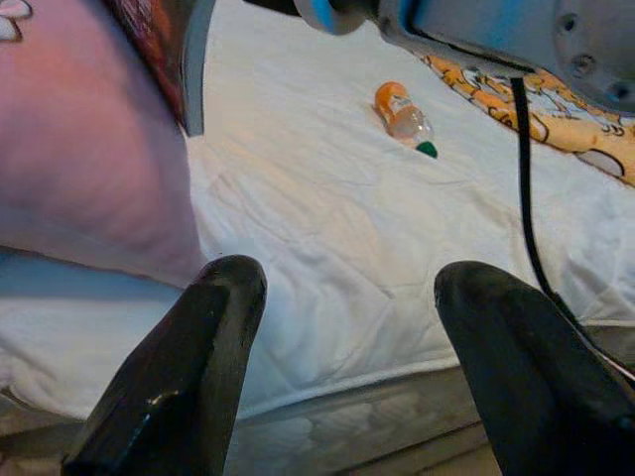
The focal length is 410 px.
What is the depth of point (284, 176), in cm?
45.4
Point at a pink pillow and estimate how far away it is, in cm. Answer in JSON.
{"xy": [95, 176], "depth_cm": 21.5}
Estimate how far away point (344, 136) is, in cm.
57.6
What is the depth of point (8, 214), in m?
0.199
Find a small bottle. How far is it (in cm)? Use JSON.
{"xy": [409, 126], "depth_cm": 64.1}
